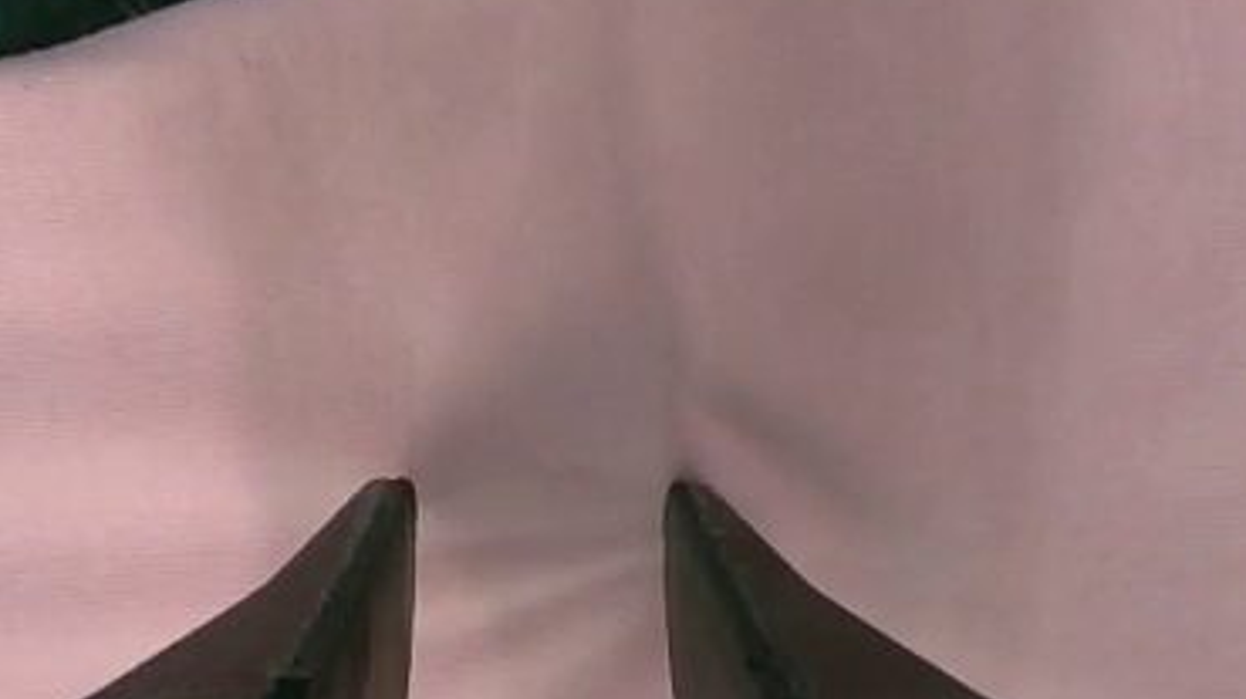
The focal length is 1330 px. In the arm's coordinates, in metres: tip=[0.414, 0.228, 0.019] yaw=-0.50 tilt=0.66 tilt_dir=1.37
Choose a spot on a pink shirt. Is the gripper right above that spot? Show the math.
Pink shirt: at (974, 200)
Spot straight below the gripper: (544, 503)
Error right in the picture ≈ 0.046 m
Error up in the picture ≈ 0.037 m
Picture right, in the arm's axes = (cos(yaw), sin(yaw)) = (cos(-0.50), sin(-0.50)) = (0.878, -0.479)
Picture up, in the arm's axes = (-sin(yaw), cos(yaw)) = (0.479, 0.878)
Move = error right × picture right + error up × picture up = 0.046 × (0.878, -0.479) + 0.037 × (0.479, 0.878) = (0.058, 0.010) m
Target = tip + move = (0.414, 0.228) + (0.058, 0.010) = (0.472, 0.238) m
Distance to move = √(0.058² + 0.010²) = 0.059 m
Lined up (within 0.02 m)? 0.059 ≥ 0.02, so no
